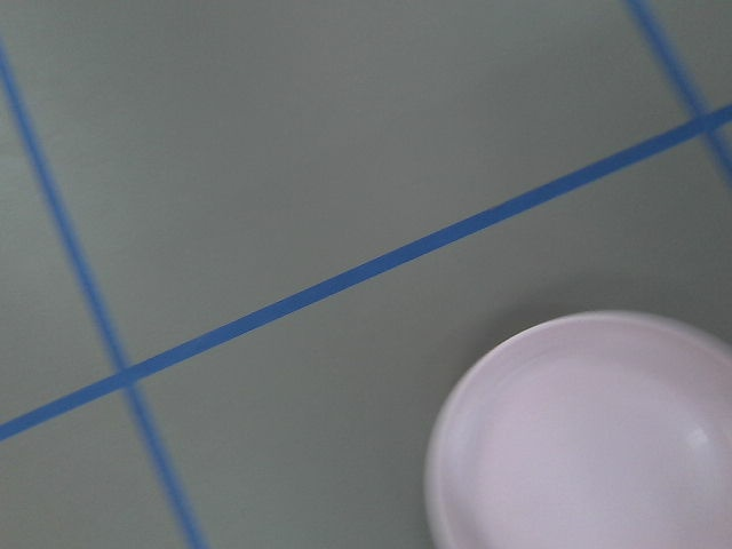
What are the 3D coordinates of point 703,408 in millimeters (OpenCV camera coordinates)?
(192, 75, 300)

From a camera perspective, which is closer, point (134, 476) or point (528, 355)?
point (528, 355)

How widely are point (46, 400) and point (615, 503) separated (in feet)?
1.228

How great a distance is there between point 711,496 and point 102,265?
40.5 centimetres

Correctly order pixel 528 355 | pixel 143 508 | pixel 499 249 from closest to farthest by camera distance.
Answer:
pixel 528 355 < pixel 499 249 < pixel 143 508

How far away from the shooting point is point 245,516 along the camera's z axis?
34.5cm

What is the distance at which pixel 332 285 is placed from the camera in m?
0.343

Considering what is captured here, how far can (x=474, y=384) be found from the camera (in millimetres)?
305

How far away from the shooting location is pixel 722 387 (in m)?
0.297

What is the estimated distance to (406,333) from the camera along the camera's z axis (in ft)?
1.100

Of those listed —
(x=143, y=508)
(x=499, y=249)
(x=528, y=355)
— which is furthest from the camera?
(x=143, y=508)

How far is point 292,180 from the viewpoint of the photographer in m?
0.349

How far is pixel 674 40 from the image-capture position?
1.051 ft

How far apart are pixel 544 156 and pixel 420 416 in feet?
0.589

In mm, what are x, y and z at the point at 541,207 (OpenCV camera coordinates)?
(108, -43, 327)

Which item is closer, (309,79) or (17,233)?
(309,79)

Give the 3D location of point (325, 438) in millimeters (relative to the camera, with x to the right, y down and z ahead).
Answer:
(-26, 104, 340)

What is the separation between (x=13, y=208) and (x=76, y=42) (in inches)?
4.96

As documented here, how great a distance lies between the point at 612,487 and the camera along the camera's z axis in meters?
0.308

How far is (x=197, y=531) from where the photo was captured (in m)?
0.349

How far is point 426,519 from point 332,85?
284 millimetres

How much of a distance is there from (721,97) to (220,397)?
36.2cm
